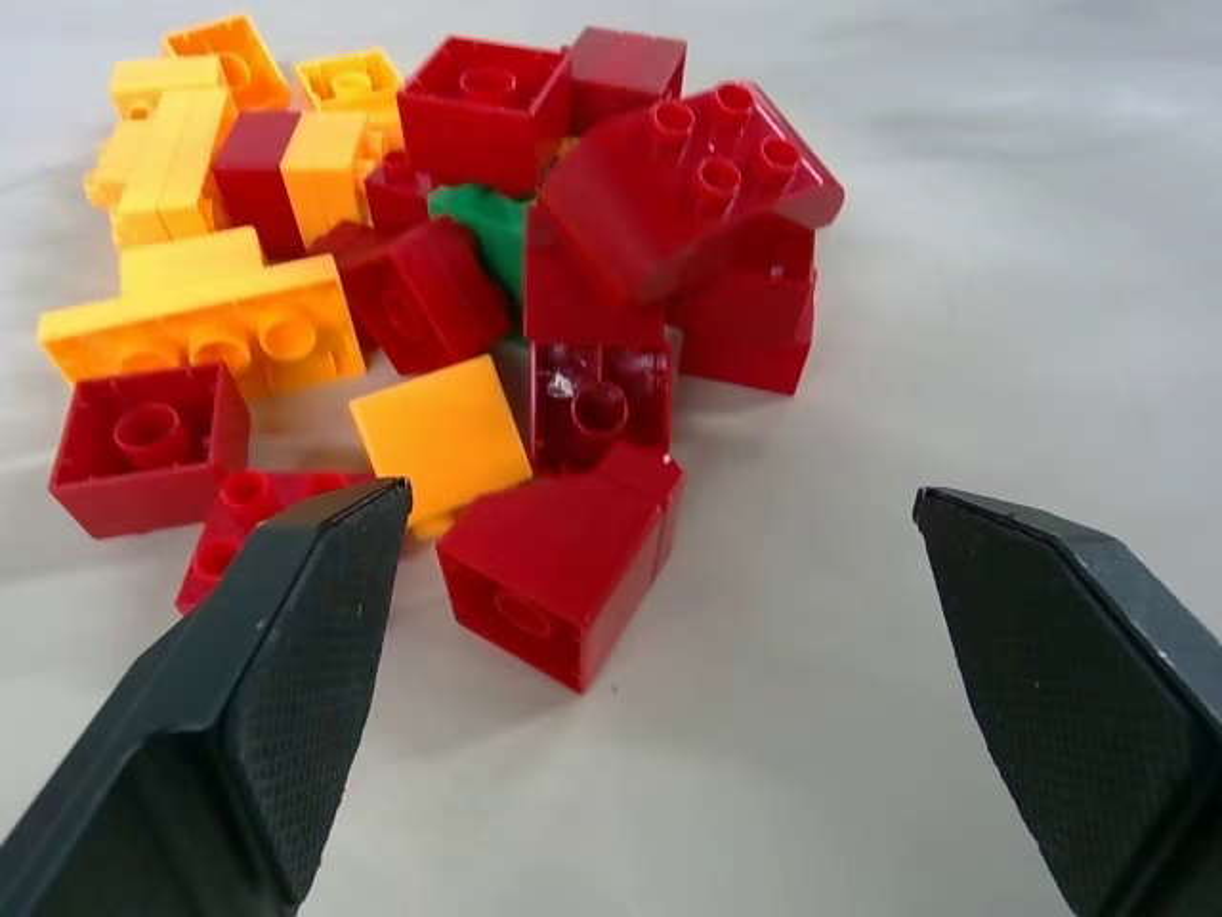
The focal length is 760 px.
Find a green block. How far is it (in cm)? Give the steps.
Pixel: (493, 218)
Endpoints: (479, 247), (525, 201)
Span in pixels = sqrt((525 - 479)^2 + (247 - 201)^2) = 65 px
Real span ≈ 1.6 cm
Depth = focal length * real span / span in pixels = 760 * 1.6 / 65 = 18.7 cm
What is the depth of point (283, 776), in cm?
6.5
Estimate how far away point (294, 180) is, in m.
0.19
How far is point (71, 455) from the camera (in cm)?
15.3
